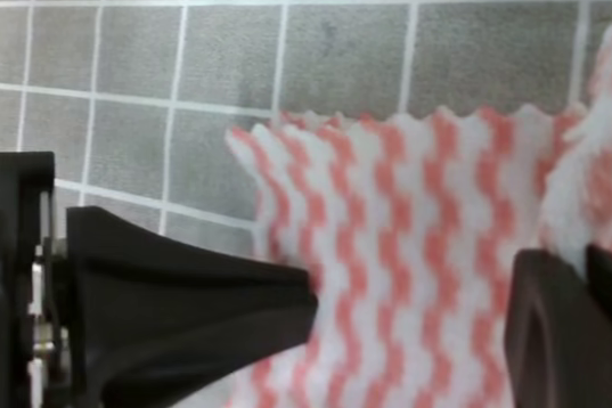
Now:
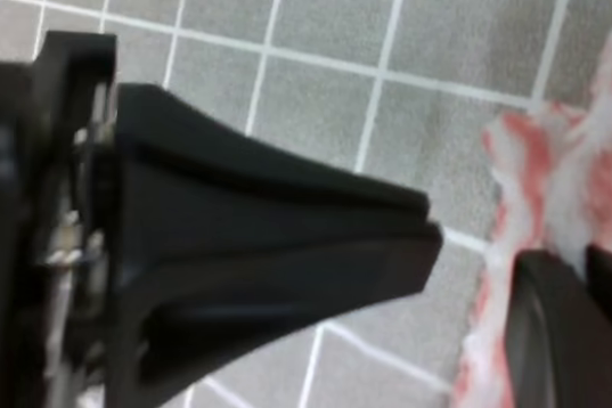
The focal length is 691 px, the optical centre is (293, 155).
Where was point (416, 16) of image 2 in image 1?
[194, 58]
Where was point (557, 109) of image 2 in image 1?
[286, 116]
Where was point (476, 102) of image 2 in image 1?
[238, 117]
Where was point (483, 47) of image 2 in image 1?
[238, 76]
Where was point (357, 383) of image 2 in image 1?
hidden
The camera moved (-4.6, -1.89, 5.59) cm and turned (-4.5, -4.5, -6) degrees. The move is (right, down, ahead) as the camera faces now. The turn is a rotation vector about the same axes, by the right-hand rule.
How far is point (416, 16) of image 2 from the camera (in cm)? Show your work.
Same point in image 1: (194, 58)
Lens distortion: small
Corrected for the turn = (194, 58) rotated by (4.5, 4.5, 6) degrees = (261, -4)
Disparity in x = 261 - 416 = -155 px
Pixels from centre = 261 - 293 = -32 px
Depth = (focal length * move right - pixels from centre * move ahead) / disparity = (691 * (-4.6) - (-32) * 5.59) / (-155) = (-3178.6 - (-178.88)) / (-155) = -2999.72 / (-155) = 19.4 cm
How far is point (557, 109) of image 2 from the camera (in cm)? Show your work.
Same point in image 1: (286, 116)
Lens distortion: small
Corrected for the turn = (286, 116) rotated by (4.5, 4.5, 6) degrees = (347, 63)
Disparity in x = 347 - 557 = -210 px
Pixels from centre = 347 - 293 = 54 px
Depth = (focal length * move right - pixels from centre * move ahead) / disparity = (691 * (-4.6) - 54 * 5.59) / (-210) = (-3178.6 - 301.86) / (-210) = -3480.46 / (-210) = 16.6 cm
